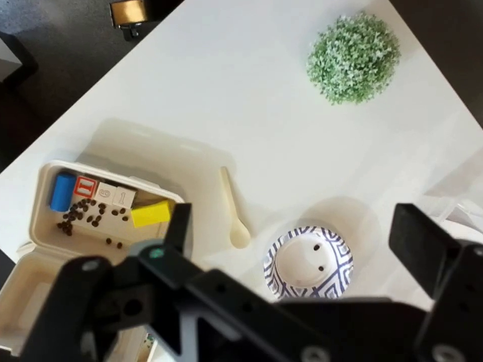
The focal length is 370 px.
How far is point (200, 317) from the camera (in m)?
0.091
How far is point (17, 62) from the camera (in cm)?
120.1
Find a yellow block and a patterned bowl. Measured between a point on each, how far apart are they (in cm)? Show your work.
Yellow block: pixel (148, 215), depth: about 60.8 cm
Patterned bowl: pixel (309, 257), depth: about 65.1 cm
Offset across the image: about 28.6 cm
Depth offset = 65.1 - 60.8 = 4.3 cm
Straight-line distance = sqrt(offset across the image^2 + depth offset^2) = sqrt(28.6^2 + 4.3^2) = 28.9 cm
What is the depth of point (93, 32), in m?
1.290
